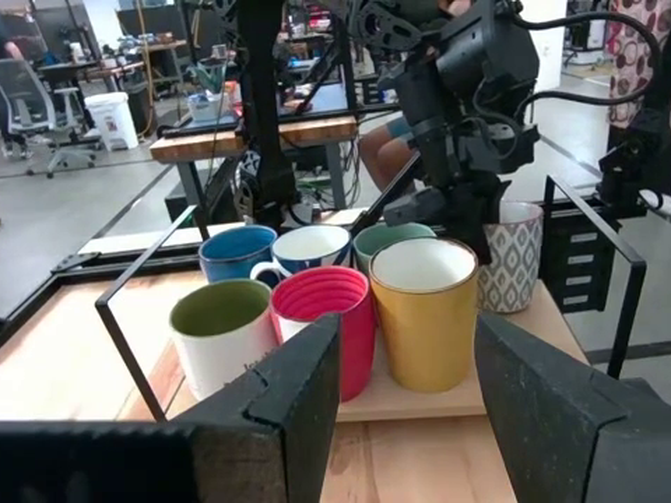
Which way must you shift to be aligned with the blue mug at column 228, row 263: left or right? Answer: Left.
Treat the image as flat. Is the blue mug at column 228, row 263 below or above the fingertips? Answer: The blue mug at column 228, row 263 appears above the fingertips in the image.
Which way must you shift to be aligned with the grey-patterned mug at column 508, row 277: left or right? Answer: Right.
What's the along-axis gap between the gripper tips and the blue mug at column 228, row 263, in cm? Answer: 33.8 centimetres in the pointing direction.
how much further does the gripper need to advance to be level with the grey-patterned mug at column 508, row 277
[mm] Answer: Approx. 344 millimetres.
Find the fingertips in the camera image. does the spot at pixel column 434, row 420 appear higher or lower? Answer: In the camera image, the spot at pixel column 434, row 420 appears lower than the fingertips.
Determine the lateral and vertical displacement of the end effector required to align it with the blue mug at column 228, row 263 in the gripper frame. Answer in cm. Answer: To center the blue mug at column 228, row 263 on the tool axis, the gripper moves 16.0 centimetres to the left and 11.1 centimetres down.
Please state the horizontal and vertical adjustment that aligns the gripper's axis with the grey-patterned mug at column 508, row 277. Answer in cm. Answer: Shift 13.1 centimetres to the right and 12.9 centimetres down.
